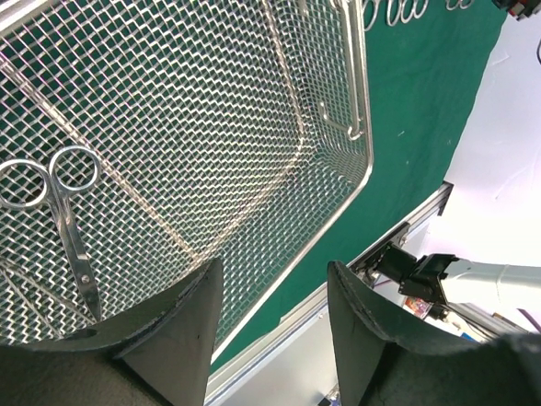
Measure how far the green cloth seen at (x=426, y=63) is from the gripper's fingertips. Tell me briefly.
Close to 43.3 centimetres.
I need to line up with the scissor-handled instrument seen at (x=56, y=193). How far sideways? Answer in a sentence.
That's 12.5 centimetres to the left.
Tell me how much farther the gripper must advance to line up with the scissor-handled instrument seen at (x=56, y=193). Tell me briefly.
About 5.6 centimetres.
